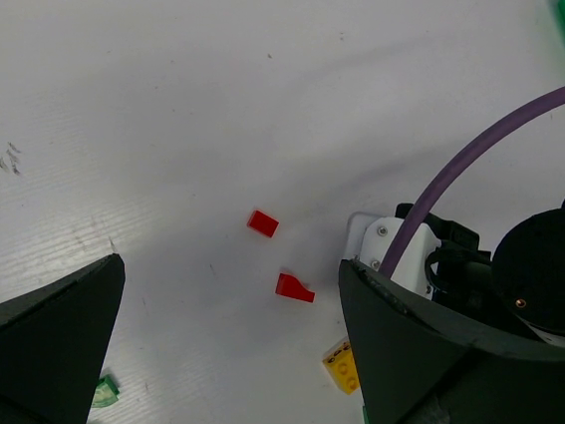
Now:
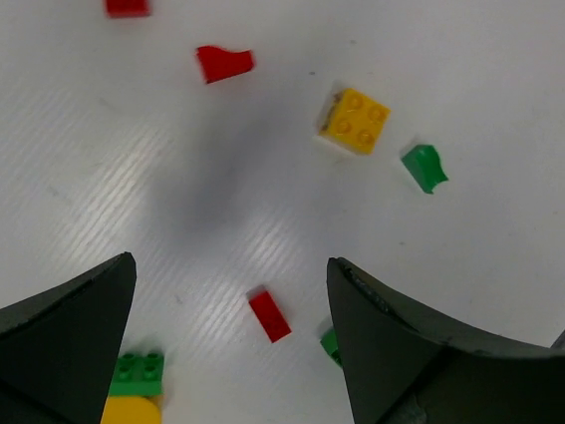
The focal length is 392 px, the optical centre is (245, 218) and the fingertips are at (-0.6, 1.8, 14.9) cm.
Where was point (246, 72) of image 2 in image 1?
[304, 301]
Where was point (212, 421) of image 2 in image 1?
out of view
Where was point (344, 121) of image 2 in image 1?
[344, 366]
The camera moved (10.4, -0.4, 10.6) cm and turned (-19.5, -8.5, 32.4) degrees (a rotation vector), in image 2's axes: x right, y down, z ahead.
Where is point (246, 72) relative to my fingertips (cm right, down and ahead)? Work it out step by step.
In image 1: (304, 301)
Lens distortion: small
Corrected for the turn = (304, 301) rotated by (19.5, 8.5, -32.4) degrees = (362, 110)
Disparity in x = 362 - 246 = 116 px
Pixels from centre = 362 - 245 = 117 px
Depth = (focal length × move right - pixels from centre × move ahead) / disparity = (392 × 10.4 - 117 × 10.6) / 116 = (4076.8 - 1240.2) / 116 = 2836.6 / 116 = 24.5 cm
Right of the camera = (x - centre x) × depth / focal length = (246 - 245) × 24.5 / 392 = 0.1 cm
Down from the camera = (y - centre y) × depth / focal length = (72 - 218) × 24.5 / 392 = -9.1 cm
From the fingertips = (right, down, depth) - fingertips = (0.1, -9.1, 24.5) - (-0.6, 1.8, 14.9) = (0.7, -10.9, 9.6) cm
Is that point where the fingertips would close? no
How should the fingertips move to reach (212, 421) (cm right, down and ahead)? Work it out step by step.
In image 1: out of view, so can't triangulate
Estimated depth ≈ 28.6 cm
Right of the camera ≈ -2.4 cm
Down from the camera ≈ 15.0 cm
From the fingertips = (right, down, depth) - fingertips = (-2.4, 15.0, 28.6) - (-0.6, 1.8, 14.9) = (-1.8, 13.2, 13.7) cm
Is that point where the fingertips would close? no
